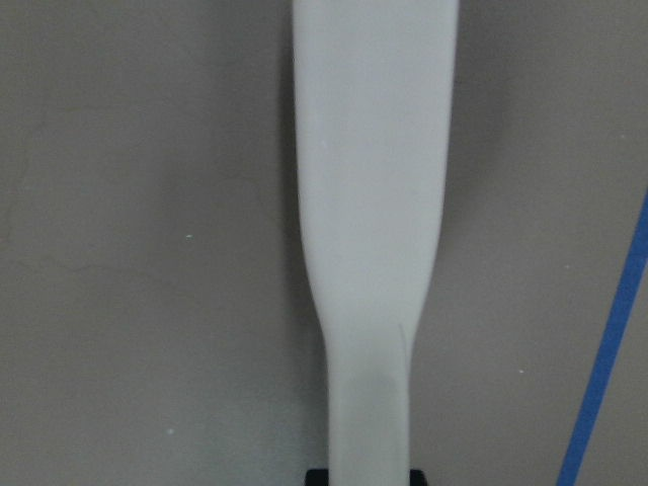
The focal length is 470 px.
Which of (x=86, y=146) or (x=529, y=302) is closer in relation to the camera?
(x=86, y=146)

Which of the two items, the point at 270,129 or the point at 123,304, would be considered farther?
the point at 123,304

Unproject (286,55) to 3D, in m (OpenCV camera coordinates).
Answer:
(-0.016, -0.076, 0.190)

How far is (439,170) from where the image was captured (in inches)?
5.52

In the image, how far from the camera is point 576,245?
217 mm

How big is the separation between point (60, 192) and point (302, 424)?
0.159 m

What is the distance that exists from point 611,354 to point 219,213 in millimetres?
204

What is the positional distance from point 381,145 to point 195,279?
12.2 centimetres

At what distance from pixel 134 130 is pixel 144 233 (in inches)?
1.77

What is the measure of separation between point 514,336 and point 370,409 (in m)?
0.120

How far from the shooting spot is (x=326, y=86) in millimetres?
130

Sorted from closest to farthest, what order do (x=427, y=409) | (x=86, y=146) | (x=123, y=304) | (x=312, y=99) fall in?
(x=312, y=99) → (x=86, y=146) → (x=123, y=304) → (x=427, y=409)

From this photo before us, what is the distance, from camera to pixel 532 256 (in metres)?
0.218

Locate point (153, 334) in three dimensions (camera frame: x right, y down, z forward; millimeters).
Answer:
(-82, 45, 224)

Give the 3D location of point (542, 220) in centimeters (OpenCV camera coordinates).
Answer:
(9.8, -1.0, 21.3)

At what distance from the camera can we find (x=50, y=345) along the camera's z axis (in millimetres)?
223

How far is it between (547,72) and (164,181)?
0.168 metres

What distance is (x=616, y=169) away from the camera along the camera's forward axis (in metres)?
0.207

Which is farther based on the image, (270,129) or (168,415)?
(168,415)

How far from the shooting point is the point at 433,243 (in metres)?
0.143

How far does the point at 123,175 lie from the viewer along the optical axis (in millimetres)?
202

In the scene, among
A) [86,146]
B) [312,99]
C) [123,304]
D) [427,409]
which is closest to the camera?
[312,99]

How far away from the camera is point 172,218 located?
0.208 m
